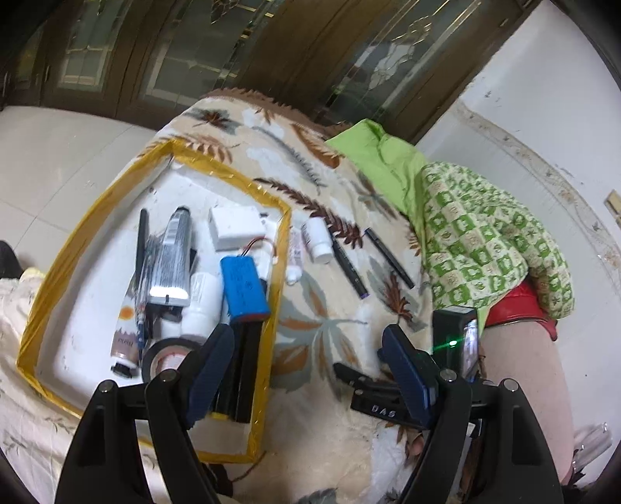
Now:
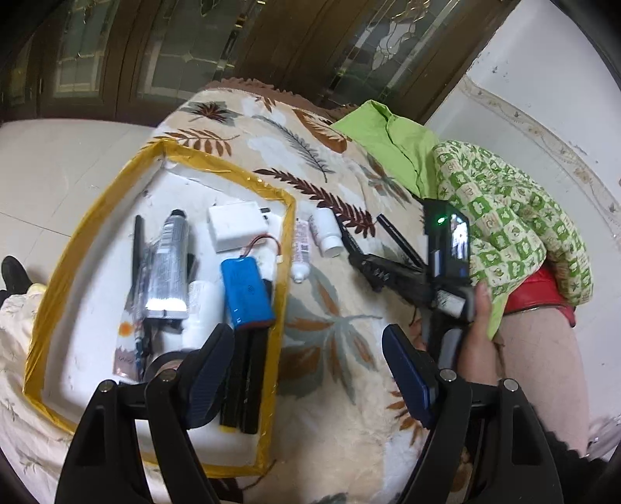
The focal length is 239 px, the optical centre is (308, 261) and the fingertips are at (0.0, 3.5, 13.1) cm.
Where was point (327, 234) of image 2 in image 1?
[319, 242]
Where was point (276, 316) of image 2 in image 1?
[271, 311]
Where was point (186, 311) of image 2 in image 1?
[188, 299]
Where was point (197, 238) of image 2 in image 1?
[198, 236]
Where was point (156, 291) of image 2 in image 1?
[160, 279]
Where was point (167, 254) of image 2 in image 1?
[172, 246]
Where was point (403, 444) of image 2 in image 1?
[390, 441]
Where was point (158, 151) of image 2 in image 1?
[166, 151]
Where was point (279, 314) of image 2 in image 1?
[273, 311]
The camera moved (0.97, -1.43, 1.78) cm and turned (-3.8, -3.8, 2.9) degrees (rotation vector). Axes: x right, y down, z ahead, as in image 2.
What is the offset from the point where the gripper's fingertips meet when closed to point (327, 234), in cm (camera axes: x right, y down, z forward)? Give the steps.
Match in image 1: (319, 242)
Lens distortion: small
Without the rotation = (319, 242) rotated by (3.8, 3.8, -2.9) degrees = (334, 225)
Parallax in y = 225 - 234 = -9 px, too small to triangulate
Depth by eye ≈ 29.7 cm
Right of the camera = (x - centre x) * depth / focal length = (327 - 308) * 29.7 / 239 = 2.4 cm
Down from the camera = (y - centre y) * depth / focal length = (234 - 261) * 29.7 / 239 = -3.4 cm
From the fingertips = (right, down, depth) - fingertips = (2.4, -3.4, 29.7) - (0.0, 3.5, 13.1) = (2.4, -6.9, 16.6) cm
Would the fingertips close on that exact spot? no
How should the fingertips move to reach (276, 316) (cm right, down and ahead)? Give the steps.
Match in image 1: (271, 311)
Lens distortion: small
Without the rotation = (271, 311) rotated by (3.8, 3.8, -2.9) degrees = (290, 296)
Parallax in y = 296 - 316 = -20 px
Pixels from centre = 296 - 261 = 35 px
Depth = (focal length * move down - pixels from centre * move ahead) / parallax = (239 * (-1.43) - 35 * 1.78) / (-20) = (-341.77 - 62.3) / (-20) = -404.07 / (-20) = 20.2 cm
Right of the camera ≈ -2.7 cm
Down from the camera ≈ 4.8 cm
From the fingertips = (right, down, depth) - fingertips = (-2.7, 4.8, 20.2) - (0.0, 3.5, 13.1) = (-2.7, 1.3, 7.1) cm
Would the fingertips close on that exact spot? no
